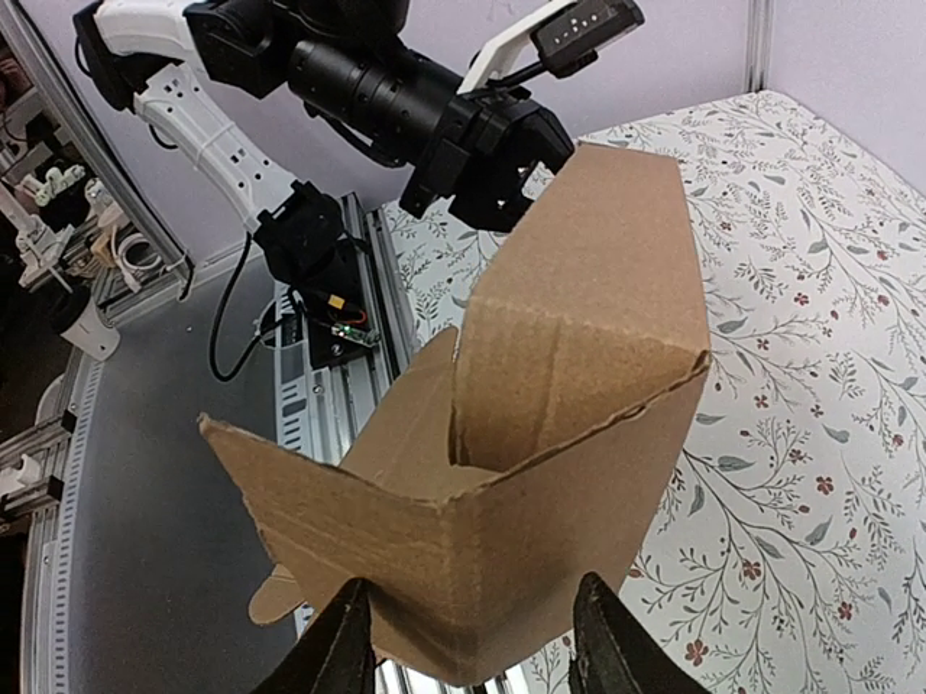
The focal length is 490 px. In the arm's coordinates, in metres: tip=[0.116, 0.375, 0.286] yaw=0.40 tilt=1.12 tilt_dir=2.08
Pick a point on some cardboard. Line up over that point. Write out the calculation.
Cardboard: pixel (497, 506)
Where the gripper would land: (470, 598)
Gap right in the image: about 0.013 m
Gap up in the image: about 0.008 m
Image right, in the arm's axes = (cos(yaw), sin(yaw)) = (cos(0.40), sin(0.40)) = (0.921, 0.389)
Image up, in the arm's axes = (-sin(yaw), cos(yaw)) = (-0.389, 0.921)
Move = gap right * image right + gap up * image up = 0.013 * (0.921, 0.389) + 0.008 * (-0.389, 0.921) = (0.009, 0.012) m
Target = tip + move = (0.116, 0.375) + (0.009, 0.012) = (0.125, 0.387) m
Distance to move = sqrt(0.009^2 + 0.012^2) = 0.015 m
Lined up to begin with (within 0.02 m)? 0.015 < 0.02, so yes
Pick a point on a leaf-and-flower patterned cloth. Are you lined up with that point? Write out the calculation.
Leaf-and-flower patterned cloth: pixel (776, 579)
Where the gripper would land: (470, 598)
Gap right in the image: about 0.167 m
Gap up in the image: about 0.023 m
Image right, in the arm's axes = (cos(yaw), sin(yaw)) = (cos(0.40), sin(0.40)) = (0.921, 0.389)
Image up, in the arm's axes = (-sin(yaw), cos(yaw)) = (-0.389, 0.921)
Move = gap right * image right + gap up * image up = 0.167 * (0.921, 0.389) + 0.023 * (-0.389, 0.921) = (0.145, 0.086) m
Target = tip + move = (0.116, 0.375) + (0.145, 0.086) = (0.261, 0.461) m
Distance to move = sqrt(0.145^2 + 0.086^2) = 0.169 m
Lined up (within 0.02 m)? 0.169 >= 0.02, so no
